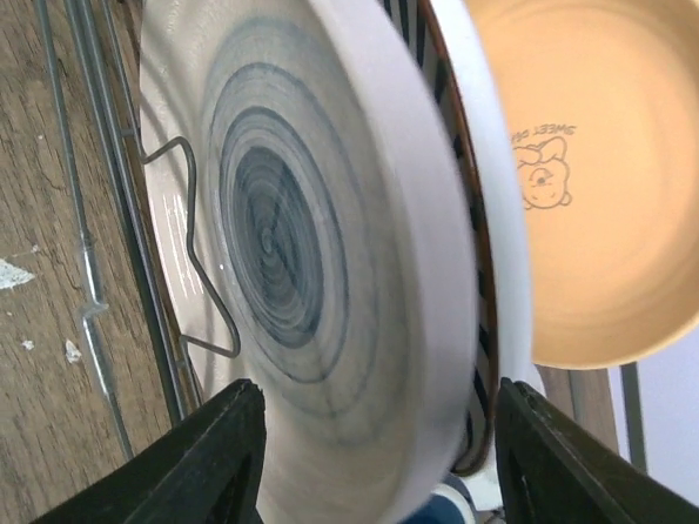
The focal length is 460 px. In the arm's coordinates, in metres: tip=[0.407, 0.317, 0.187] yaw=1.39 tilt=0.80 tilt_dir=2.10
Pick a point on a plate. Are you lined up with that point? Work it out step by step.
Plate: at (623, 72)
Going straight down, the gripper lands at: (175, 324)
Error right in the image ≈ 0.132 m
Error up in the image ≈ 0.110 m
Image right, in the arm's axes = (cos(yaw), sin(yaw)) = (cos(1.39), sin(1.39)) = (0.180, 0.984)
Image up, in the arm's axes = (-sin(yaw), cos(yaw)) = (-0.984, 0.180)
Move = error right * image right + error up * image up = 0.132 * (0.180, 0.984) + 0.110 * (-0.984, 0.180) = (-0.084, 0.150) m
Target = tip + move = (0.407, 0.317) + (-0.084, 0.150) = (0.323, 0.467) m
Distance to move = sqrt((-0.084)^2 + 0.150^2) = 0.172 m
Lined up (within 0.02 m)? 0.172 >= 0.02, so no
